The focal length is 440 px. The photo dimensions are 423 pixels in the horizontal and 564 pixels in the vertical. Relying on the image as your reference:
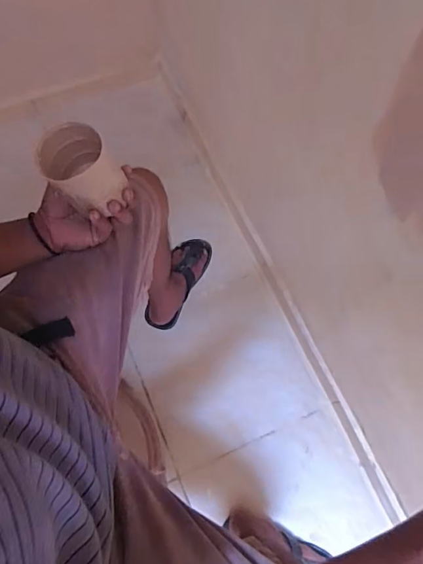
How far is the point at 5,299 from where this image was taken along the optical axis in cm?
56.9

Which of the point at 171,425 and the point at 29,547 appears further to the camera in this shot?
the point at 171,425

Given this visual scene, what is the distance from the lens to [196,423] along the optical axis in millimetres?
1078

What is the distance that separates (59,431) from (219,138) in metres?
0.900

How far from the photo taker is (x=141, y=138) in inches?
53.85

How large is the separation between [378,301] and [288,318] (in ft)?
1.517

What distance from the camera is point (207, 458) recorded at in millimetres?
1055

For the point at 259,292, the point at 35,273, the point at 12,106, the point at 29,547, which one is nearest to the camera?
the point at 29,547

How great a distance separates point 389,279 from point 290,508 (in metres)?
0.663

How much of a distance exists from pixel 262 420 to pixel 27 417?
822mm

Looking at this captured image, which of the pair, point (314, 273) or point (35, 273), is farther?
point (314, 273)

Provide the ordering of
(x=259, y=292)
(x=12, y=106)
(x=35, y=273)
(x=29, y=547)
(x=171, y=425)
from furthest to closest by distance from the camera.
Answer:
(x=12, y=106), (x=259, y=292), (x=171, y=425), (x=35, y=273), (x=29, y=547)

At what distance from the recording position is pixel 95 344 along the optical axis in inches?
23.22

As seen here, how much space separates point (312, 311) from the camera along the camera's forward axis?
1.077 metres

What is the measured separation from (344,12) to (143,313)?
791 mm

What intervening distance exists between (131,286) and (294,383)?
613 mm

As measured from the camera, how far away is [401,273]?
23.88 inches

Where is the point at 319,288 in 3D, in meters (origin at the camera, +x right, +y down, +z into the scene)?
(0.275, 0.016, 1.114)

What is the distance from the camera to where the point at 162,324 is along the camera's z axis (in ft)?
3.760

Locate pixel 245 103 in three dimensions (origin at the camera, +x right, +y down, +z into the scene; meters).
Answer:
(0.081, -0.420, 1.030)

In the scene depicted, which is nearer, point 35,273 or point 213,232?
point 35,273

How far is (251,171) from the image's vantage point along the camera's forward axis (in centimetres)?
113.3

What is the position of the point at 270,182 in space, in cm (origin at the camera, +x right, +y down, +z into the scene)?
(15.1, -25.5, 112.9)
